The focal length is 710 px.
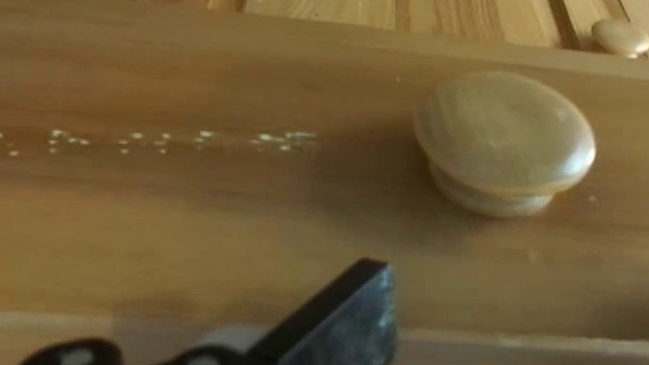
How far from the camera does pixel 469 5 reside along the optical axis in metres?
0.54

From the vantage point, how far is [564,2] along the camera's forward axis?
554mm

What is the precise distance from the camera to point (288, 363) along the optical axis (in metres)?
0.11

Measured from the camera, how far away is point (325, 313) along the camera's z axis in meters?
0.12

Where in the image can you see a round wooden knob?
[505, 134]

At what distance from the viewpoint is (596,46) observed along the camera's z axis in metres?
0.51

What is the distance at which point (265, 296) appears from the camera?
181 millimetres

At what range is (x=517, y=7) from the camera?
54.7 cm
